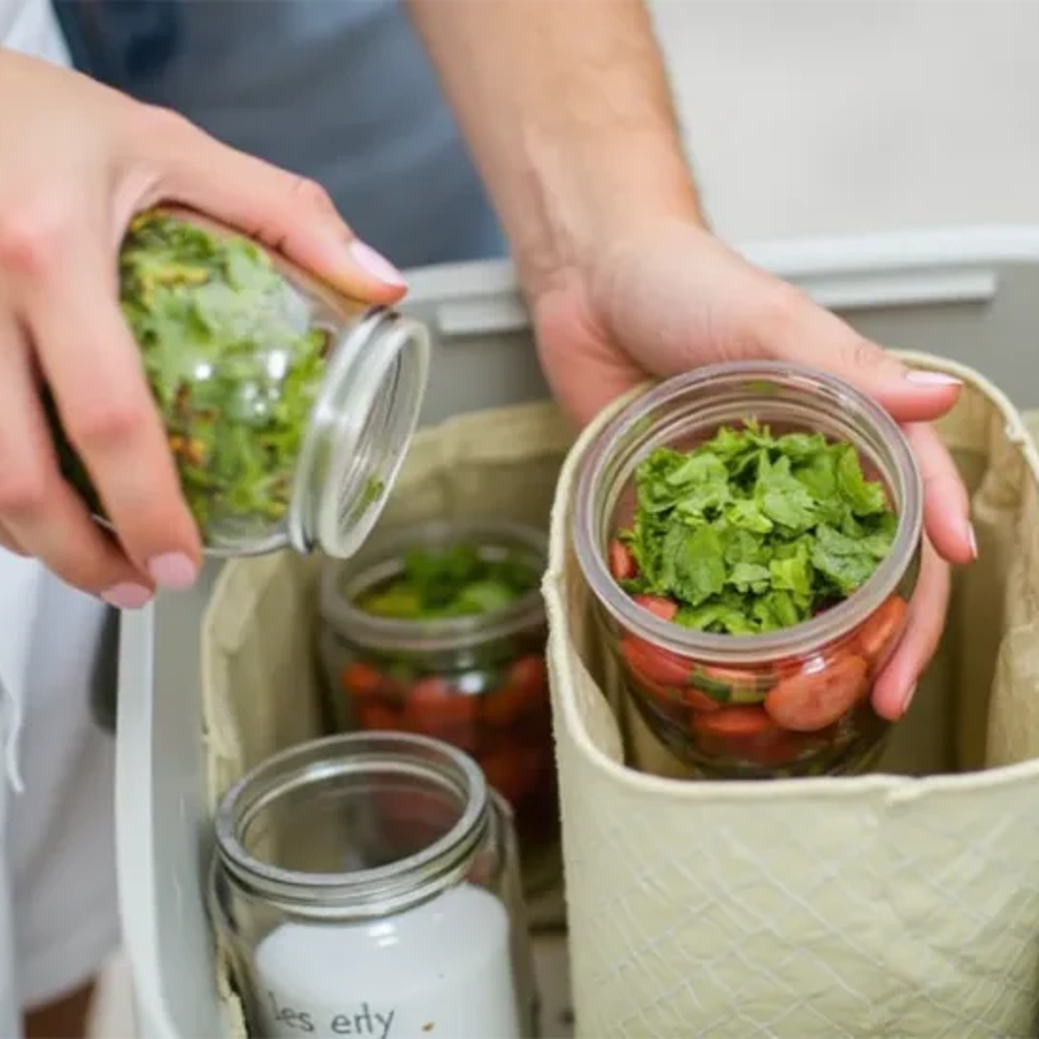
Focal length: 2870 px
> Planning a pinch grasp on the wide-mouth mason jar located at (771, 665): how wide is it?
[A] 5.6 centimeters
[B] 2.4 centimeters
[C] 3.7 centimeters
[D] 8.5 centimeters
[D]
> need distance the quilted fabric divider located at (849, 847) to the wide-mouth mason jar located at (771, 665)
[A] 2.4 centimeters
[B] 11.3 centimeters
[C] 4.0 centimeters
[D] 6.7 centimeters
[D]
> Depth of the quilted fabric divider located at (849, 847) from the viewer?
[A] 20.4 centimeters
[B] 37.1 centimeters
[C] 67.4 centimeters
[C]
